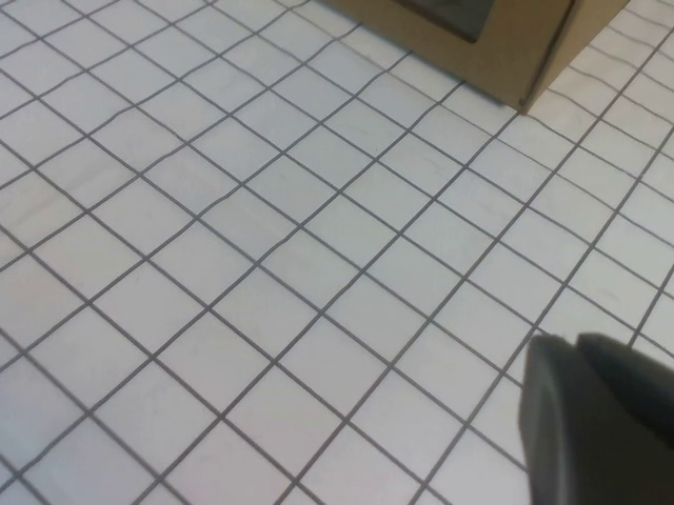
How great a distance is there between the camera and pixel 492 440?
33.0 cm

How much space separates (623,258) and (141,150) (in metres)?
0.318

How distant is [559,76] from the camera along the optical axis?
51.6 cm

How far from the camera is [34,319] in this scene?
0.337 meters

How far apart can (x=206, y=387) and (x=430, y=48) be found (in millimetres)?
316

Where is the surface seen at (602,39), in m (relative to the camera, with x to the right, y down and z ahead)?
(0.236, -0.190, 0.553)

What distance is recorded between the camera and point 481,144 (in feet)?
1.503

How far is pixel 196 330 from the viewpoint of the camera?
344mm

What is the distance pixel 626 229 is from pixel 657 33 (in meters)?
0.249

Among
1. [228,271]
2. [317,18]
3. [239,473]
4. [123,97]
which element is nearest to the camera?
[239,473]

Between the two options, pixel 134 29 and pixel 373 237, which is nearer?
pixel 373 237

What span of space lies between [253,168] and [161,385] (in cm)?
15.9

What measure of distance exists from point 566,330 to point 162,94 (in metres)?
0.308

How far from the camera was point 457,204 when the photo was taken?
42.2cm

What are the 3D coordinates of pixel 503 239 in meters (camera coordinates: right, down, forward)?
(0.112, -0.013, 0.409)

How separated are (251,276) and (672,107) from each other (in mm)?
371

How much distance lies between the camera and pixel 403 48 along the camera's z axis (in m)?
0.511

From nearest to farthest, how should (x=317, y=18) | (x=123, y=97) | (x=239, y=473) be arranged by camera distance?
(x=239, y=473) → (x=123, y=97) → (x=317, y=18)

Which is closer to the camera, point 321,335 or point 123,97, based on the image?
point 321,335

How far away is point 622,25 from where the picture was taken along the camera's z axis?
0.569m

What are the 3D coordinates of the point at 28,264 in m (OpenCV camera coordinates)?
(-0.166, 0.003, 0.355)

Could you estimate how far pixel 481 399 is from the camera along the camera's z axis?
34.2 cm

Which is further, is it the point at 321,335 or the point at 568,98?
the point at 568,98
